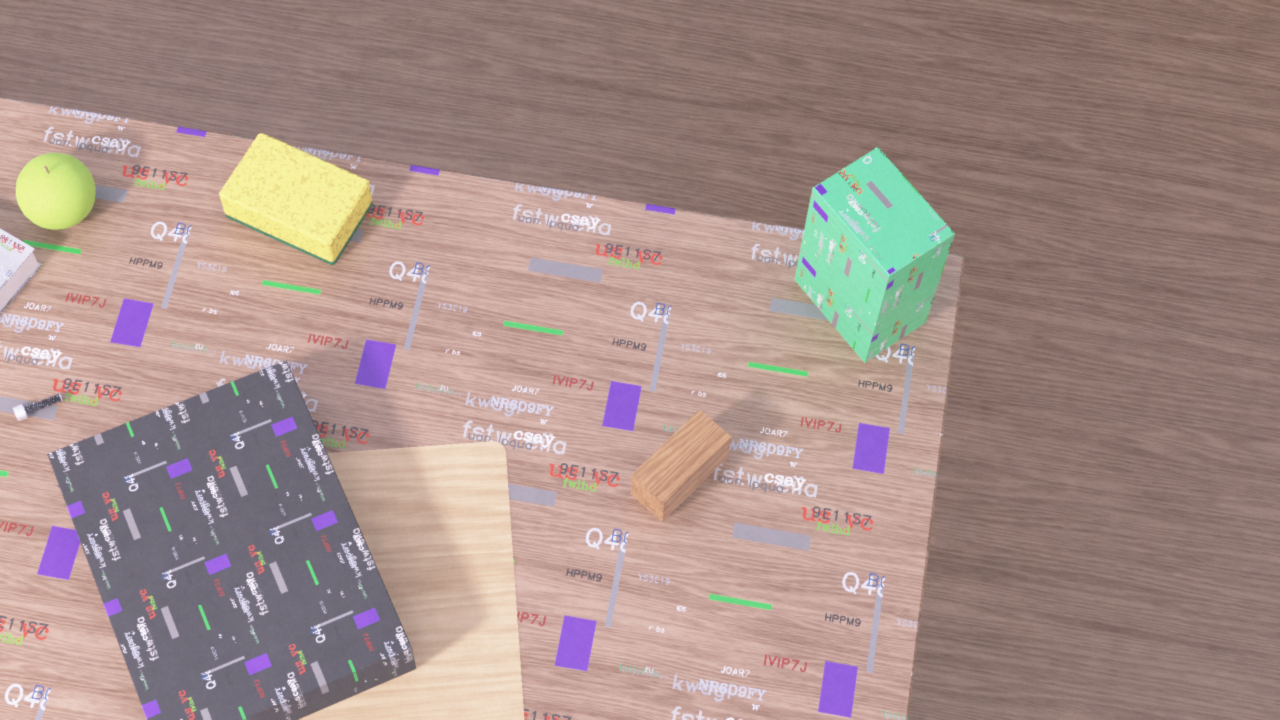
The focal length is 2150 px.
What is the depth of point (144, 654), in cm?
160.0
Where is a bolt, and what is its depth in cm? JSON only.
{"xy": [30, 408], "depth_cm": 173.4}
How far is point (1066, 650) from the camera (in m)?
2.506
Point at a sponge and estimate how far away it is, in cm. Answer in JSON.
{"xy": [296, 198], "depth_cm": 179.1}
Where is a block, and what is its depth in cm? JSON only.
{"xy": [680, 465], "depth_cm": 169.4}
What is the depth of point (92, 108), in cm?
279.0
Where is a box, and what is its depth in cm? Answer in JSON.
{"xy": [231, 557], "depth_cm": 163.5}
